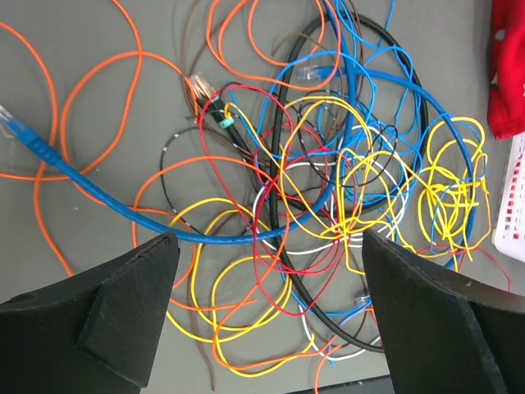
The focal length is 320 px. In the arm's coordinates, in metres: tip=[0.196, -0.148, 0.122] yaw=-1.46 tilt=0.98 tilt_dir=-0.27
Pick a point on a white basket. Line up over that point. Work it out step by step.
White basket: pixel (509, 233)
Spot straight below the gripper: (201, 223)
Offset right in the image ≈ 0.380 m
Offset up in the image ≈ -0.024 m
Image right, in the arm's axes = (cos(yaw), sin(yaw)) = (cos(-1.46), sin(-1.46)) = (0.111, -0.994)
Image up, in the arm's axes = (-sin(yaw), cos(yaw)) = (0.994, 0.111)
Move = offset right × image right + offset up × image up = 0.380 × (0.111, -0.994) + (-0.024) × (0.994, 0.111) = (0.018, -0.380) m
Goal = tip + move = (0.196, -0.148) + (0.018, -0.380) = (0.214, -0.528) m
Distance to move = √(0.018² + (-0.380)²) = 0.380 m
Lined up already (within 0.02 m)? 0.380 ≥ 0.02, so no
